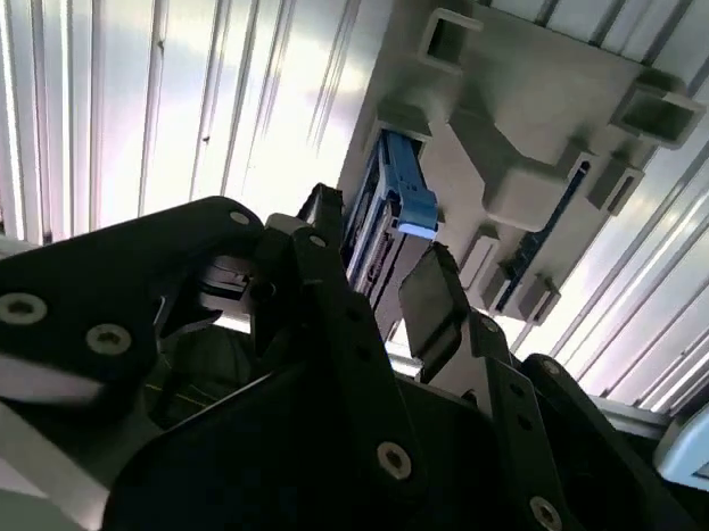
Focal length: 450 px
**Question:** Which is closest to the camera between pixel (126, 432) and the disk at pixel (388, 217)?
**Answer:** pixel (126, 432)

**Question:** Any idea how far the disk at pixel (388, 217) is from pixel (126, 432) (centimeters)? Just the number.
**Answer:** 15.5

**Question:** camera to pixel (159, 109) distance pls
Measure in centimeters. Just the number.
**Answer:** 32.9

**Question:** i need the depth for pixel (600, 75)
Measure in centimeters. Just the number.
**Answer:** 30.3

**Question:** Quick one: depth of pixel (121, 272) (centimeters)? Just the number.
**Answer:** 7.5

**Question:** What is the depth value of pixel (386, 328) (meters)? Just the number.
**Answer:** 0.230

